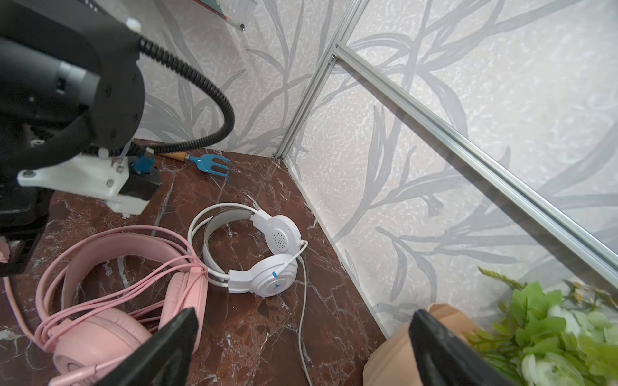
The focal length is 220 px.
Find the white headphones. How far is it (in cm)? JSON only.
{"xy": [269, 278], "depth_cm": 37.0}
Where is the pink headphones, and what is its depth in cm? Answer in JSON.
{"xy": [91, 342], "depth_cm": 22.1}
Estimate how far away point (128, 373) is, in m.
0.06
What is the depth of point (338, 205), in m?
0.68
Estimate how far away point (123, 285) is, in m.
0.33
